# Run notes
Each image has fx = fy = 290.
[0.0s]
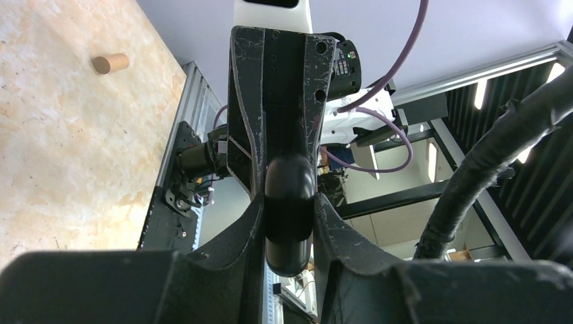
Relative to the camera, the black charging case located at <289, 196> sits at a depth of 13 centimetres.
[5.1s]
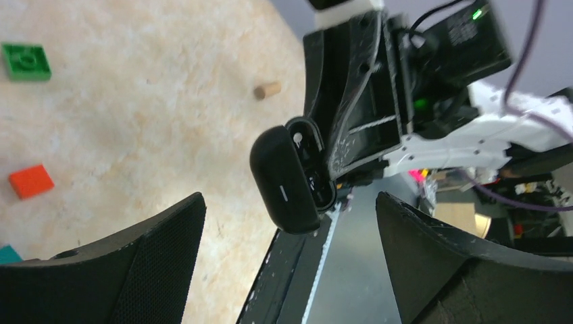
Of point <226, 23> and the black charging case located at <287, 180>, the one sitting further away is point <226, 23>.
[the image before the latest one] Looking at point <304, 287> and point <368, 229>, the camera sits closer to point <304, 287>.
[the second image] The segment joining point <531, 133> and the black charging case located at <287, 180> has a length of 39 centimetres.
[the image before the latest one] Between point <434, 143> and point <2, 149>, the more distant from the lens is point <434, 143>.
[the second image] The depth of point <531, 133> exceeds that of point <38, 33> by 5 centimetres.
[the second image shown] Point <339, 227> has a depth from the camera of 63 centimetres.
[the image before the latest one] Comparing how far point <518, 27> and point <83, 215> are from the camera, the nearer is point <83, 215>.
